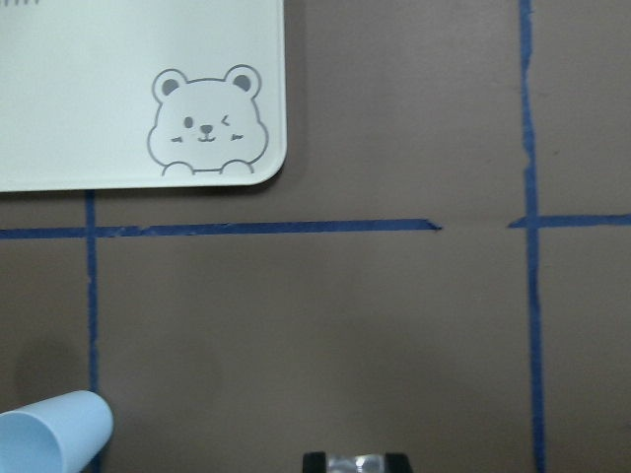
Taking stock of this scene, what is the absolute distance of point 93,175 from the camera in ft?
1.383

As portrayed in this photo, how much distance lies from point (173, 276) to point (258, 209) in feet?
0.330

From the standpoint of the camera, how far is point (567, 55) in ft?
1.254

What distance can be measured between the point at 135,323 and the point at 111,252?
7.0 cm

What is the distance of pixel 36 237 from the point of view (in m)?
0.432

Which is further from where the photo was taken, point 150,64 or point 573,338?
point 150,64

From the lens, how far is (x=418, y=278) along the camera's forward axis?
39.3cm

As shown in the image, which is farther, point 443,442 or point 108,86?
point 108,86

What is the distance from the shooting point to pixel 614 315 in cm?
37.8

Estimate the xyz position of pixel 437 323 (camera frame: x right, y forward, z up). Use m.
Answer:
(0.103, 0.391, -0.076)

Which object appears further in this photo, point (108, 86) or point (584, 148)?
point (108, 86)

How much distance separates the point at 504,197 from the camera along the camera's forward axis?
38.5cm

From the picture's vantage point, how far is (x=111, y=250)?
1.391ft

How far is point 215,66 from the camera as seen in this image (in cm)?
40.9

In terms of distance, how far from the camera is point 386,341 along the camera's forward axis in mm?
395

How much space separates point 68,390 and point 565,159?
0.489 metres

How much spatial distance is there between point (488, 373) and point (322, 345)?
14.2 cm

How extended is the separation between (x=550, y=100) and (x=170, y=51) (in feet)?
1.105

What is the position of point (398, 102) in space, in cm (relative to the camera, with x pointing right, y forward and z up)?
(7.1, 39.6, 11.5)

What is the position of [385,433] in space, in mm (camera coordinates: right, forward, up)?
(59, 393, -171)

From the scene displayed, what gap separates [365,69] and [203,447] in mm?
366
